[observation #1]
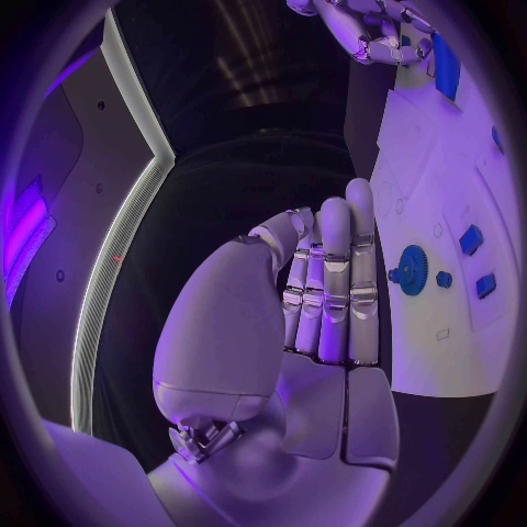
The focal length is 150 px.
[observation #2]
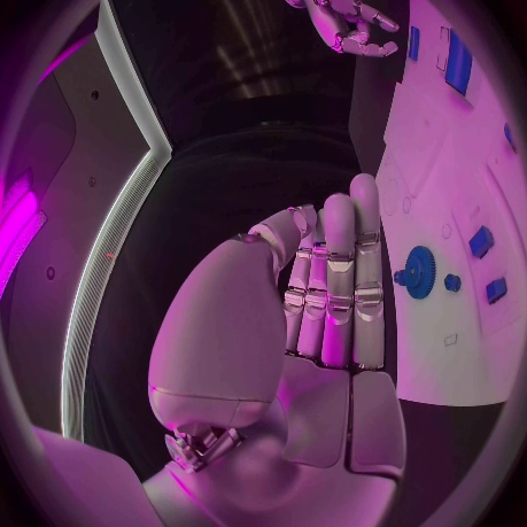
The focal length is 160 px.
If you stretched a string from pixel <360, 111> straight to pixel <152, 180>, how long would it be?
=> That's roughly 164.2 cm.
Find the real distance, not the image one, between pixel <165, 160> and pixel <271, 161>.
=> I get 121.2 cm.
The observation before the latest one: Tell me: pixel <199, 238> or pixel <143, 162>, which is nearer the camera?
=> Pixel <199, 238> sits closer.
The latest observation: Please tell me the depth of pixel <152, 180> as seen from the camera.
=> Somewhere near 118.7 cm.
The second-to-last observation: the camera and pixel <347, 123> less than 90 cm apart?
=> Yes
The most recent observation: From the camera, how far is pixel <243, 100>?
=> Its depth is about 95.8 cm.
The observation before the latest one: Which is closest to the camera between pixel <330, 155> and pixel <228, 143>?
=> Pretty sure it's pixel <330, 155>.
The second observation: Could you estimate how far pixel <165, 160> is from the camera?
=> The depth is 126.7 cm.
